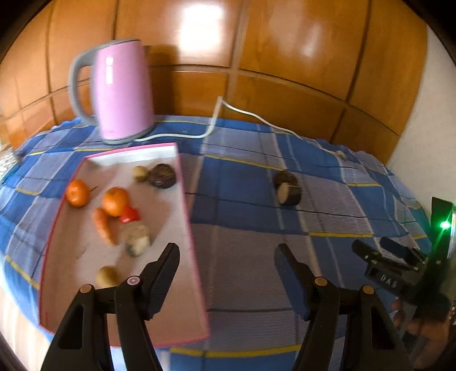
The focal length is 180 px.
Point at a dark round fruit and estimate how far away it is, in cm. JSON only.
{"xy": [162, 177], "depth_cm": 24.1}
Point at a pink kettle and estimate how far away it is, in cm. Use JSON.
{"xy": [121, 94], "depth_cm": 26.8}
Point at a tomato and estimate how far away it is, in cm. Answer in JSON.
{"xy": [130, 214], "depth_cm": 18.7}
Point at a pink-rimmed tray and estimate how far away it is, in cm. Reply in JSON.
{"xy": [108, 166], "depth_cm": 27.3}
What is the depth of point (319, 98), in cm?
43.1
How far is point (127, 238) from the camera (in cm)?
16.1
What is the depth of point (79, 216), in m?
0.191
